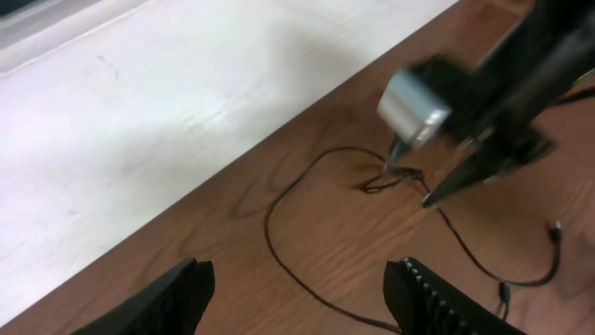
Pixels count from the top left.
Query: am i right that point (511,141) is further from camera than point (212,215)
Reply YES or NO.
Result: NO
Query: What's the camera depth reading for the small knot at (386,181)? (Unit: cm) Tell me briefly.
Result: About 58.9 centimetres from the camera.
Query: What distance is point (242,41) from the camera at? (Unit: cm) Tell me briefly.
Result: 47.5 centimetres, roughly.
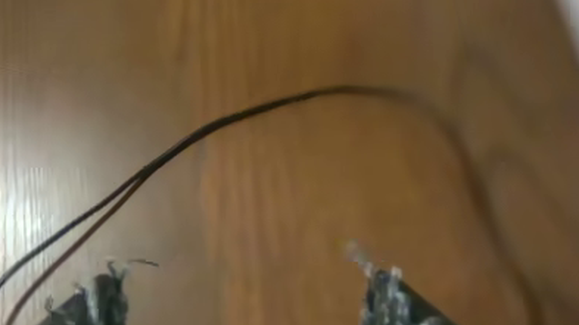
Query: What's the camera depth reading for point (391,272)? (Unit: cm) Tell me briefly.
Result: About 37.8 centimetres from the camera.
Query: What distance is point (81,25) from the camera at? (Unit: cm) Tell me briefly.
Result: 39.0 centimetres, roughly.
